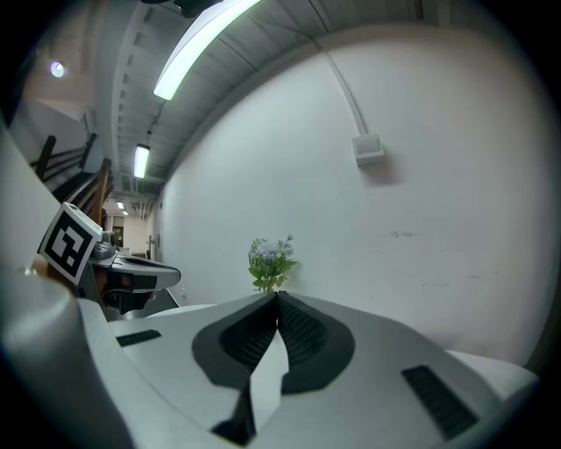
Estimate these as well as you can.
The point at x=337, y=260 — depth?
A. 385 mm B. 106 mm C. 202 mm D. 733 mm
Answer:
A
Seen from the camera, which is farther off, the point at x=190, y=124 or the point at x=370, y=267?
A. the point at x=370, y=267 B. the point at x=190, y=124
Answer:
B
Tell me how far it is between the point at x=274, y=344 and the point at x=190, y=199.
A. 651 mm B. 1342 mm
Answer:
B
How far back from the point at x=274, y=344 is the point at x=190, y=199 along the optical axis?
A. 1845 mm B. 843 mm
Answer:
B
What's the depth to the point at x=259, y=270?
A. 217 mm B. 355 mm
Answer:
B
Between the point at x=370, y=267 and the point at x=182, y=238, what's the distance?
A. 1588 mm B. 846 mm C. 2980 mm
Answer:
A
Give the depth of the point at x=182, y=238 relative to the camera.
A. 331 mm B. 1229 mm C. 637 mm D. 2371 mm
Answer:
B
